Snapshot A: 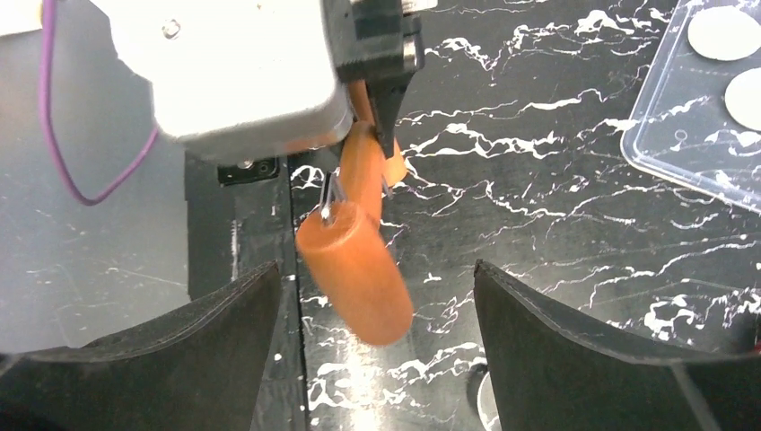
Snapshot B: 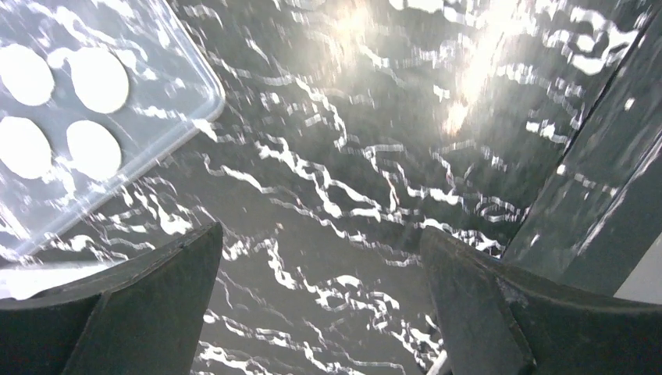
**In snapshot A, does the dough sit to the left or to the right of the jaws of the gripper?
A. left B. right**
B

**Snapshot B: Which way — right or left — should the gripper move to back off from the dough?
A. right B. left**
A

